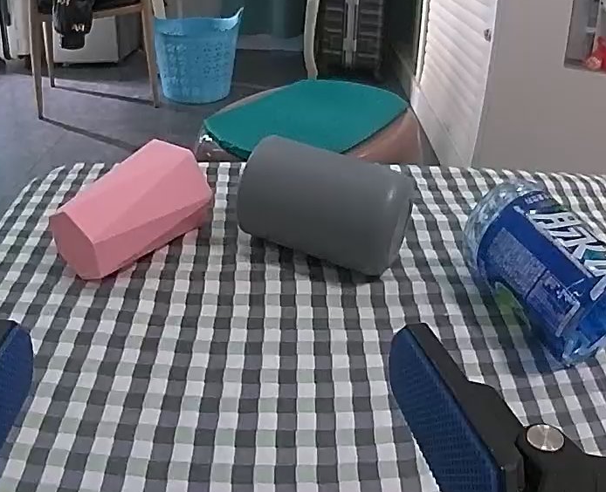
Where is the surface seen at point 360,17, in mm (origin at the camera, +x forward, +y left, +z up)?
(2174, -273, 977)

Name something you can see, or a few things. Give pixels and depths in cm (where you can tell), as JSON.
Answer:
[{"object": "checked tablecloth", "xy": [230, 375], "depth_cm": 27.6}, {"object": "grey cup", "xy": [324, 215], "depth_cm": 33.2}, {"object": "clear blue labelled cup", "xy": [549, 270]}, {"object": "teal-cushioned stool", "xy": [309, 113], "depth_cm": 70.5}, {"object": "pink faceted cup", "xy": [132, 222], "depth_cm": 31.6}]

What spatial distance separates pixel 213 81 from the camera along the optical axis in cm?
198.4

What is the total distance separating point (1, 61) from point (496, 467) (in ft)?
9.770

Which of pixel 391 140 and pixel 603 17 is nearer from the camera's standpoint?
pixel 391 140

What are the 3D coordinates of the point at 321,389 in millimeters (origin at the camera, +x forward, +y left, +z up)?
(273, -11, -74)

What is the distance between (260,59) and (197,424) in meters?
2.441

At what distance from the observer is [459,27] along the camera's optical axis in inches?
56.40

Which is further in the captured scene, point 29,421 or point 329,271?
point 329,271

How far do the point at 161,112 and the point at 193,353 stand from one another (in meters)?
1.795

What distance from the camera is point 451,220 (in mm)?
413

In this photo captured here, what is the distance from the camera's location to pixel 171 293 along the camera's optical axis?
0.324 meters

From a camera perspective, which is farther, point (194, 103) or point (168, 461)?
point (194, 103)

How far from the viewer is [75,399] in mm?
248

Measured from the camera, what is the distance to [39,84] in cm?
175.2

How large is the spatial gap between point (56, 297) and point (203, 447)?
141 millimetres

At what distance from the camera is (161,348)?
28.6 cm

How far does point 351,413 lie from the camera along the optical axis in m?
0.261
